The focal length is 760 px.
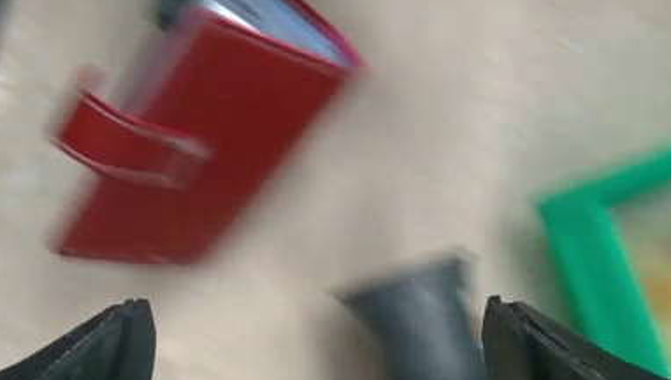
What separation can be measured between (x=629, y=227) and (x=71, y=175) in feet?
0.841

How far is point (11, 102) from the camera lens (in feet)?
1.076

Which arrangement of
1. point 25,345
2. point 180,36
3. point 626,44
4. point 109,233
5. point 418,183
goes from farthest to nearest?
point 626,44 → point 418,183 → point 25,345 → point 109,233 → point 180,36

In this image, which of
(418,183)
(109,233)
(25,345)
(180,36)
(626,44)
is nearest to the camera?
(180,36)

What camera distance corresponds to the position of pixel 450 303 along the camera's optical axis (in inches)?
11.00

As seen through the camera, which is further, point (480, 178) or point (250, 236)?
point (480, 178)

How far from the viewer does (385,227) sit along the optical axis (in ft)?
1.135

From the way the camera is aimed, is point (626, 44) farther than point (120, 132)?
Yes

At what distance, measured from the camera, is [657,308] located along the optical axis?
356mm

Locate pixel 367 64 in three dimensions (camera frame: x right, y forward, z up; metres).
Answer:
(0.015, 0.359, 0.059)

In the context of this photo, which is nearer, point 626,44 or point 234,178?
point 234,178

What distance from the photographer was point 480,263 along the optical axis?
1.150 feet

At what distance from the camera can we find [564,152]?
0.368 meters

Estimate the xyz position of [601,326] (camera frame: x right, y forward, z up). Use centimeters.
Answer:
(11.1, 32.1, -5.7)

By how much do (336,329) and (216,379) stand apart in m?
0.055

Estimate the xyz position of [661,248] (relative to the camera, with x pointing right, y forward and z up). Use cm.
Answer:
(15.3, 36.1, -2.8)

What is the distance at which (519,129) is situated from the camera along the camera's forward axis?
14.45 inches

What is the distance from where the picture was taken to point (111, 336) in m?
0.124

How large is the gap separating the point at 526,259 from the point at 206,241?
0.500 feet

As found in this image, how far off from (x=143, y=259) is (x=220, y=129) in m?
0.061

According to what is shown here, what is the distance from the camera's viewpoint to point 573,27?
383 millimetres

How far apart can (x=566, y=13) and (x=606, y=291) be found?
0.147 meters

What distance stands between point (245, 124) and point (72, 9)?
137 mm
